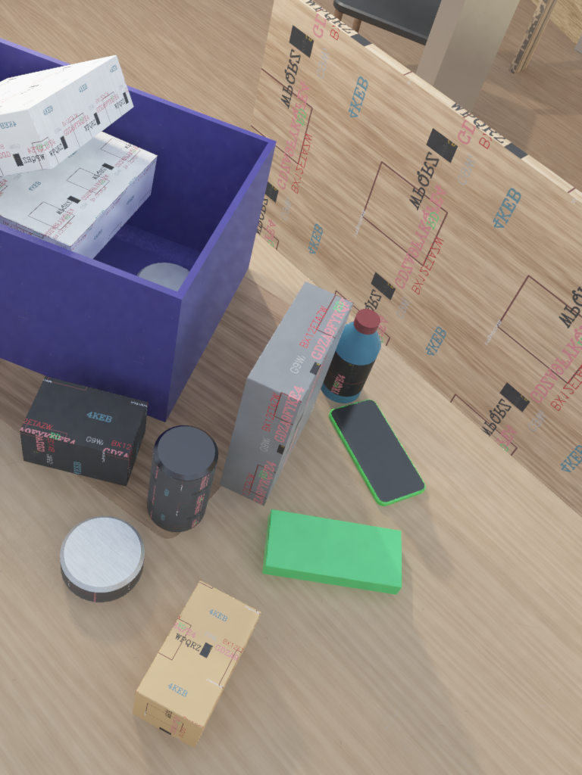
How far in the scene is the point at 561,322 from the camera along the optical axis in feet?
4.012

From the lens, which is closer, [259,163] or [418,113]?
[259,163]

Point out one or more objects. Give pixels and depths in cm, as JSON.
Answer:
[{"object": "box", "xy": [84, 431], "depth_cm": 85.8}, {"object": "bottle", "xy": [353, 358], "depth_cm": 96.2}]

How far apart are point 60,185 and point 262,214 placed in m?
0.735

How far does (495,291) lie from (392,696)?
70.4 cm

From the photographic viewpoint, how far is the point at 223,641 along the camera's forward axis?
2.435ft

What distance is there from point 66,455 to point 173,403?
155 millimetres

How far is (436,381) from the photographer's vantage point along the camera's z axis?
149.1cm

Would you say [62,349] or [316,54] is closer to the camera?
[62,349]

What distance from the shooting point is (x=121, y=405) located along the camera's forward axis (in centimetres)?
88.7

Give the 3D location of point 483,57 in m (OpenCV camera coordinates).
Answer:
(0.492, -0.848, 2.032)

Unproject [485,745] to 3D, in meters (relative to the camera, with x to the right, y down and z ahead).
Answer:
(0.198, 0.365, 0.807)

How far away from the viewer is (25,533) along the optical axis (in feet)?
2.768

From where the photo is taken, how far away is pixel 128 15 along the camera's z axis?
3.093m

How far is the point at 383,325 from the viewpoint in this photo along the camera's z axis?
1.520 meters

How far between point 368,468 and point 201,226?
16.34 inches

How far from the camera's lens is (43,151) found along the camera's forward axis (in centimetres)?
80.2

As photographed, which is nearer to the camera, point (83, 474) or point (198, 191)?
point (83, 474)
